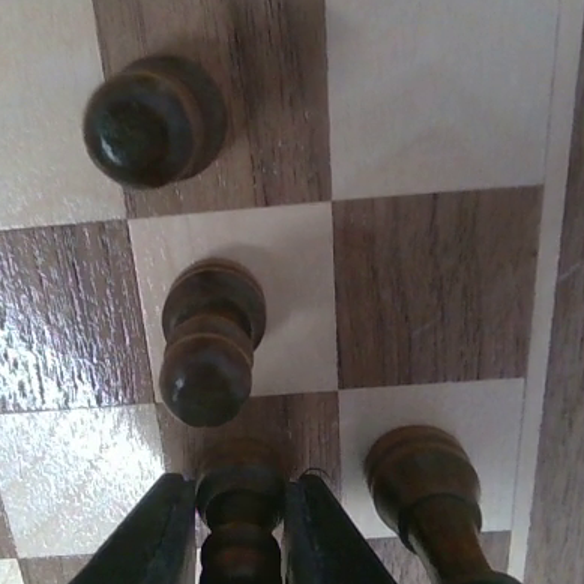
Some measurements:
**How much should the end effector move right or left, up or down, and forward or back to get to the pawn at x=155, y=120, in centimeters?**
left 0.9 cm, then up 6.3 cm, then back 1.4 cm

